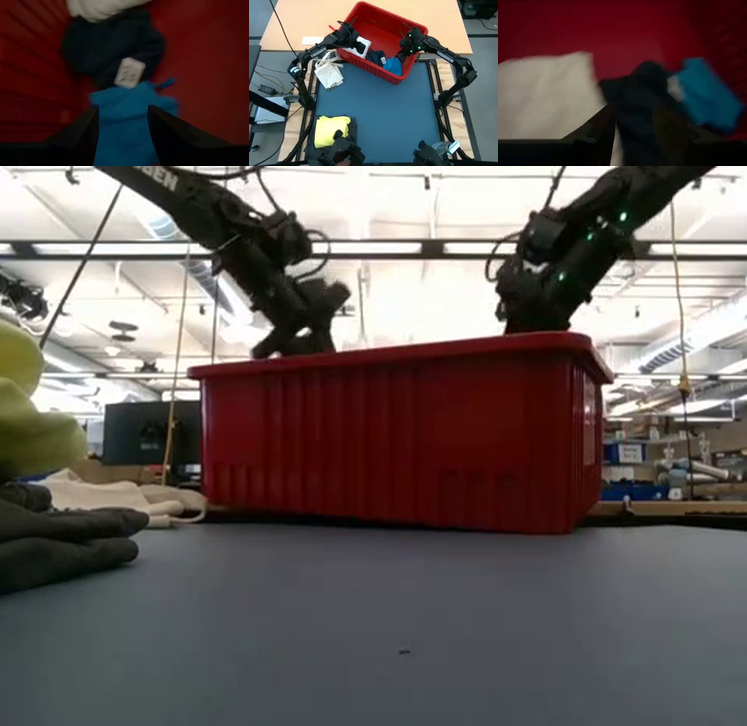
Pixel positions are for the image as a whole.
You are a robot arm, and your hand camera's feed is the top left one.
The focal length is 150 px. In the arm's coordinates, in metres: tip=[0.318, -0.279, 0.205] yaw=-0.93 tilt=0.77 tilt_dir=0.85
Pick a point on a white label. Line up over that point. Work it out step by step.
White label: pixel (129, 72)
Where the gripper would land: (132, 132)
Error right in the image ≈ 0.003 m
Error up in the image ≈ 0.103 m
Image right, in the arm's axes = (cos(yaw), sin(yaw)) = (cos(-0.93), sin(-0.93)) = (0.598, -0.802)
Image up, in the arm's axes = (-sin(yaw), cos(yaw)) = (0.802, 0.598)
Move = error right × image right + error up × image up = 0.003 × (0.598, -0.802) + 0.103 × (0.802, 0.598) = (0.084, 0.059) m
Goal = tip + move = (0.318, -0.279) + (0.084, 0.059) = (0.402, -0.220) m
Length of the move = √(0.084² + 0.059²) = 0.103 m
Lined up before the move (within 0.02 m)? 0.103 ≥ 0.02, so no
